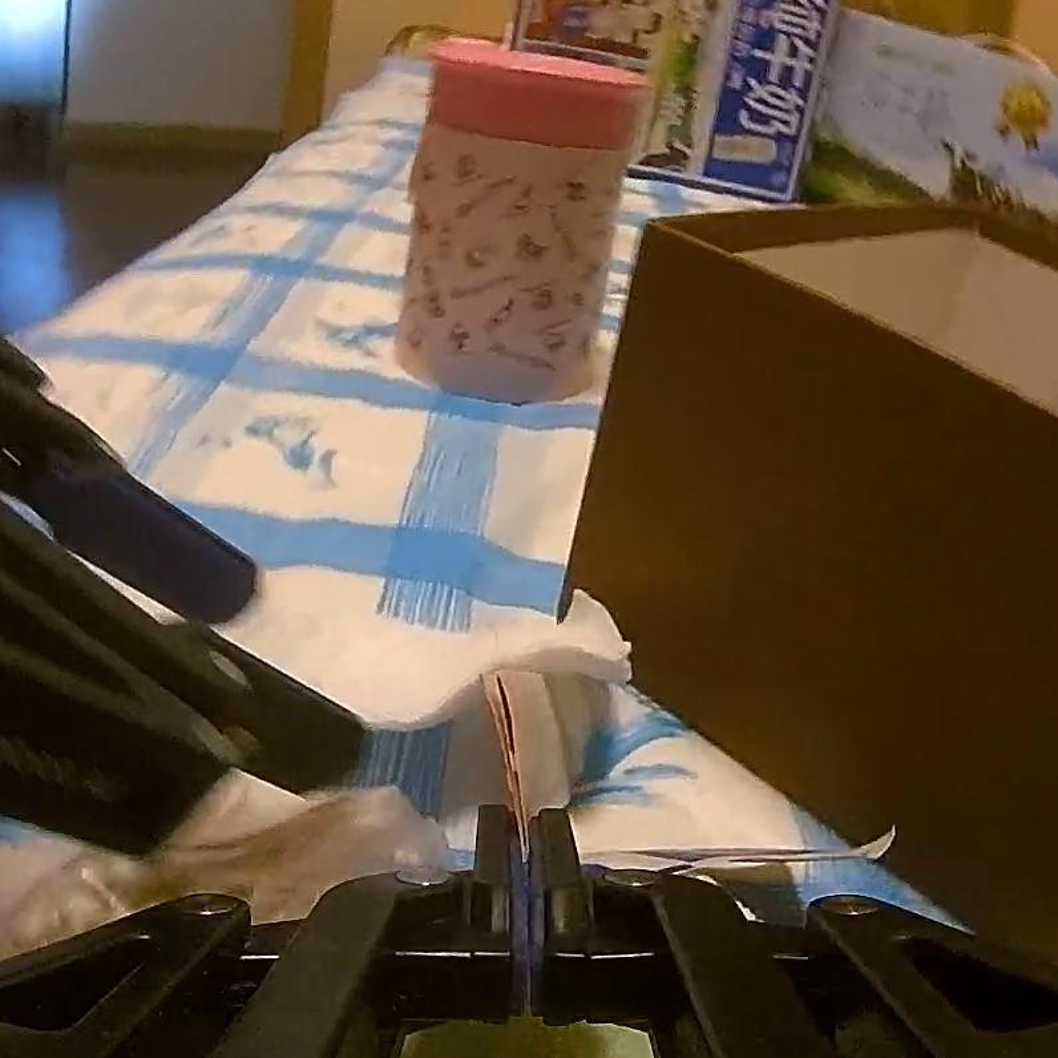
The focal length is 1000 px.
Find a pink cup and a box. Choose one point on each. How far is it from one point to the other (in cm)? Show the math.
Pink cup: at (517, 181), depth ≈ 34.0 cm
Box: at (731, 37), depth ≈ 74.8 cm
Offset in the image plane ≈ 37.8 cm
Depth offset = 74.8 − 34.0 = 40.8 cm
Straight-line distance = √(offset in the image plane² + depth offset²) = √(37.8² + 40.8²) = 55.6 cm
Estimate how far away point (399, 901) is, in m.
0.093
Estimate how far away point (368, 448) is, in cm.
33.3
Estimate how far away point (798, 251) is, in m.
0.259
